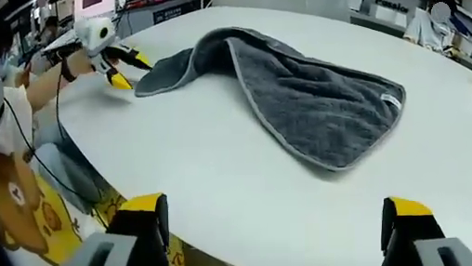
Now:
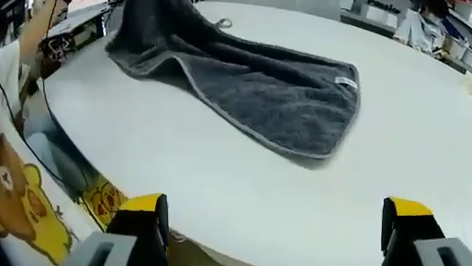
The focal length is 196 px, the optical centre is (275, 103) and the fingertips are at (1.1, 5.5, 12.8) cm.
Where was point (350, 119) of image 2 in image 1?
[379, 137]
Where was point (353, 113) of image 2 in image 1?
[385, 131]
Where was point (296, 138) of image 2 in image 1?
[315, 145]
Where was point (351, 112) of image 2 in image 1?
[383, 130]
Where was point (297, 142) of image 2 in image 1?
[315, 150]
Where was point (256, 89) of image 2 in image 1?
[290, 94]
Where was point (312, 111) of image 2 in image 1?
[341, 122]
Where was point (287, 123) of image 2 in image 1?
[311, 129]
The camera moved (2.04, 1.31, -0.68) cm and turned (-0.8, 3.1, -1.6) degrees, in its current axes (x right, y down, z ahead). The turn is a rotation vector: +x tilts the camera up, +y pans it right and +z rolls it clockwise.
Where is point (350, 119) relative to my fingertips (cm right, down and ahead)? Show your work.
In image 1: (379, 137)
Lens distortion: too large to triangulate
Depth by eye ≈ 30.5 cm
Right of the camera ≈ 12.3 cm
Down from the camera ≈ 2.6 cm
Offset = (right, down, depth) - fingertips = (12.3, 2.6, 30.5) - (1.1, 5.5, 12.8) = (11.2, -2.9, 17.7) cm
Between the fingers? no
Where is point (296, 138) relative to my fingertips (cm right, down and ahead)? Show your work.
In image 1: (315, 145)
Lens distortion: too large to triangulate
Depth by eye ≈ 26.0 cm
Right of the camera = (x - centre x) · depth / focal length = (296 - 275) · 26.0 / 196 = 2.8 cm
Down from the camera = (y - centre y) · depth / focal length = (138 - 103) · 26.0 / 196 = 4.6 cm
Offset = (right, down, depth) - fingertips = (2.8, 4.6, 26.0) - (1.1, 5.5, 12.8) = (1.7, -0.9, 13.2) cm
Between the fingers? no
